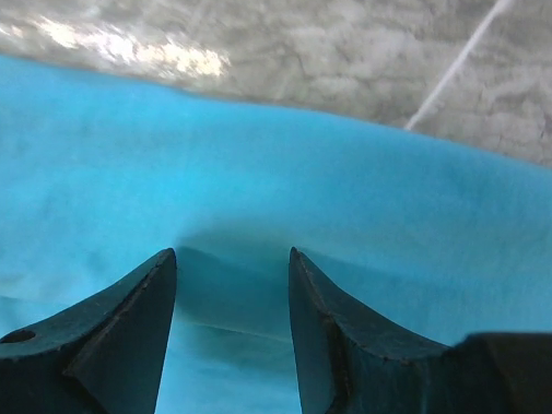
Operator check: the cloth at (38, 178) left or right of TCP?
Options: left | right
left
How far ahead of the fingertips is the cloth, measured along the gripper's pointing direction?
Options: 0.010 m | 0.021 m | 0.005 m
0.021 m
